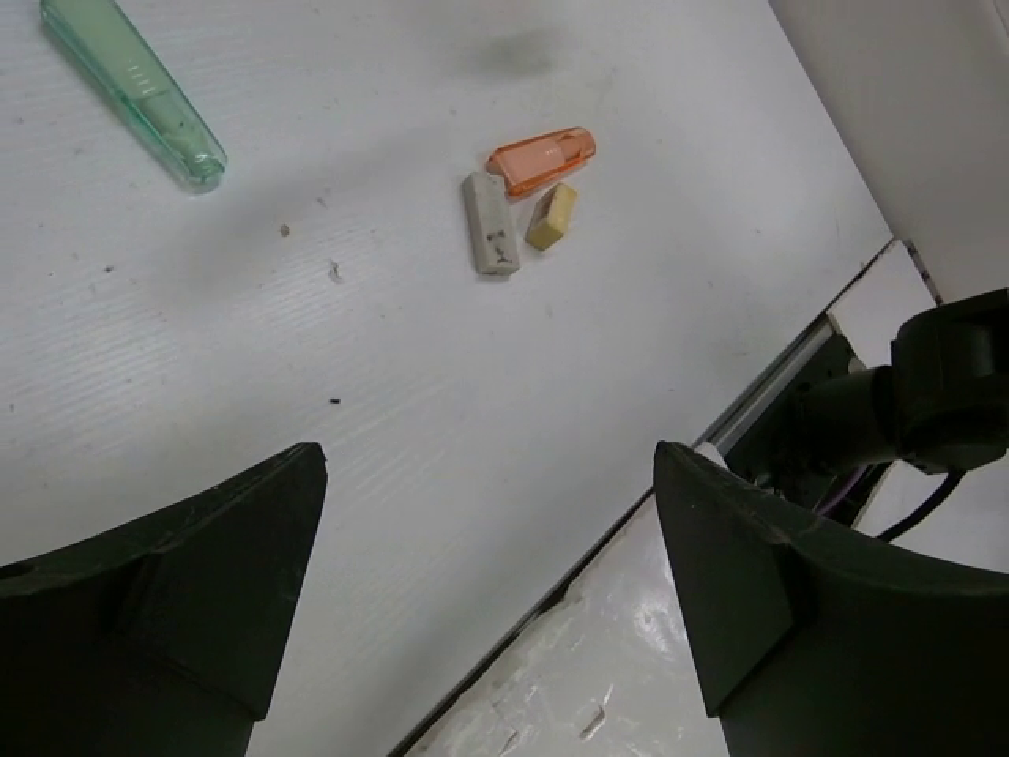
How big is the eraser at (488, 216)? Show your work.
Actual span ≈ 5.7 cm
Endpoints: (481, 173), (499, 275)
Span in the image = sqrt((499 - 481)^2 + (275 - 173)^2) = 104 px
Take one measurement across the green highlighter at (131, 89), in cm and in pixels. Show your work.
Actual span ≈ 2.5 cm
Endpoints: (113, 105), (161, 66)
Span in the image = sqrt((161 - 113)^2 + (105 - 66)^2) = 62 px
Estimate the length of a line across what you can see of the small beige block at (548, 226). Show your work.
Actual span ≈ 3.9 cm
Endpoints: (540, 250), (564, 183)
Span in the image = sqrt((564 - 540)^2 + (250 - 183)^2) = 71 px
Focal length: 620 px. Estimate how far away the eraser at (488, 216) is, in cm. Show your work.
Distance = focal length * actual span / span in the image = 620 * 5.7 / 104 = 34.0 cm
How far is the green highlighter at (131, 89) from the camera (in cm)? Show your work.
Distance = focal length * actual span / span in the image = 620 * 2.5 / 62 = 25.0 cm
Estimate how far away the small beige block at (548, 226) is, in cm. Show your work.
Distance = focal length * actual span / span in the image = 620 * 3.9 / 71 = 34.1 cm
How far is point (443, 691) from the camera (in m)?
0.26
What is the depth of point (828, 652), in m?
0.07
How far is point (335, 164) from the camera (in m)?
0.29
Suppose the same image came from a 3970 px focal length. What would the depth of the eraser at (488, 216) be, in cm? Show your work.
Distance = focal length * actual span / span in the image = 3970 * 5.7 / 104 = 217.6 cm
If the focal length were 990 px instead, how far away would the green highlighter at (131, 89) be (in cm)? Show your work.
Distance = focal length * actual span / span in the image = 990 * 2.5 / 62 = 39.9 cm
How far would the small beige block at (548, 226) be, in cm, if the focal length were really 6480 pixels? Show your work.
Distance = focal length * actual span / span in the image = 6480 * 3.9 / 71 = 355.9 cm
